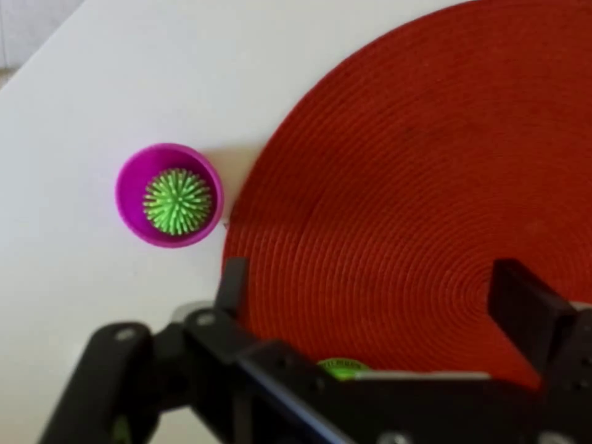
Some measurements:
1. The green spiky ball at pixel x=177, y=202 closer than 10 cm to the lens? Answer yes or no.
no
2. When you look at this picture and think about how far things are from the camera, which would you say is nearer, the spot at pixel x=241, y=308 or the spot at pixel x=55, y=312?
the spot at pixel x=241, y=308
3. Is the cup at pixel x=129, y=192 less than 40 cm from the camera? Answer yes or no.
yes
